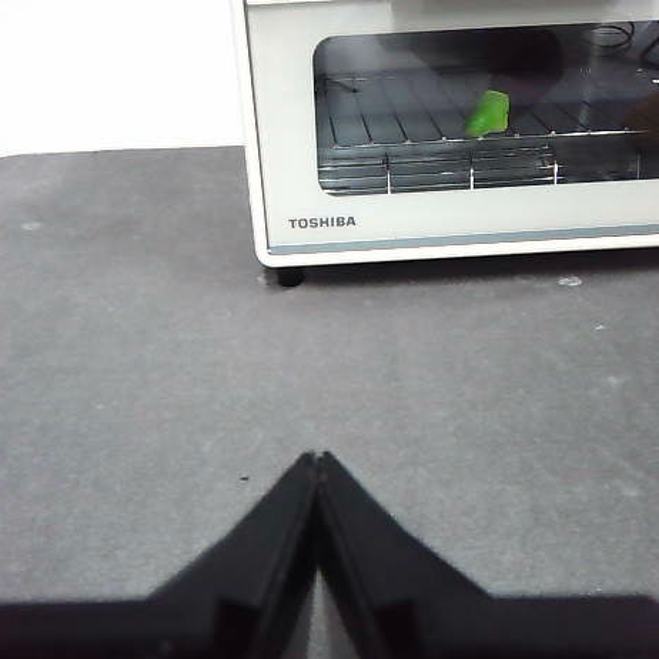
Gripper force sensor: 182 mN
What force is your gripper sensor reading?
My gripper force sensor is reading 182 mN.
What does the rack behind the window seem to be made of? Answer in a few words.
Metal wire
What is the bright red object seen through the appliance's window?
The bright object seen through the window is green, not red.
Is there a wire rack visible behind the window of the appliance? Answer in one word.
Yes
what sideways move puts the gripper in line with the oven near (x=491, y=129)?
Right 10.1 cm.
